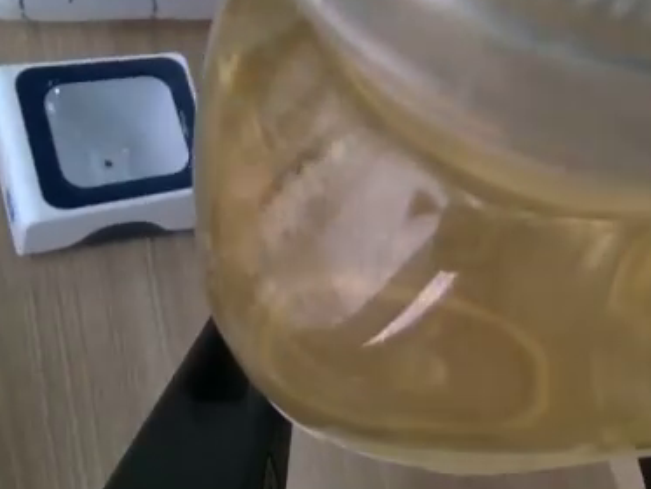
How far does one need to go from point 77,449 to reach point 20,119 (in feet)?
0.60

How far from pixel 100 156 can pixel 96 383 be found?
130mm

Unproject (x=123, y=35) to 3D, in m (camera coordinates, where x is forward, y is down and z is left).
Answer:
(0.426, -0.148, 0.142)

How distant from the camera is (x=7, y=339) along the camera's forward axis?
33.6 cm

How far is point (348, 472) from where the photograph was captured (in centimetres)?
37.5

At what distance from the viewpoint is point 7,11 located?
0.39 meters

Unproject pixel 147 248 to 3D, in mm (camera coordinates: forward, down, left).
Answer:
(383, 3, 113)

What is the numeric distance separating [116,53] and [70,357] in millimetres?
211

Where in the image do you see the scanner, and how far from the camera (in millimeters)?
(102, 142), 332 millimeters

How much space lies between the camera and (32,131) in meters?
0.32

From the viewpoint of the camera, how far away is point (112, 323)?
0.36 metres

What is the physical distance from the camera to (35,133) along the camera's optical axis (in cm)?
32.3

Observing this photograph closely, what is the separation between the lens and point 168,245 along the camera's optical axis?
38.9 centimetres

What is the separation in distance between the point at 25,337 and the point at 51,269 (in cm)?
4.1

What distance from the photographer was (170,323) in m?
0.37
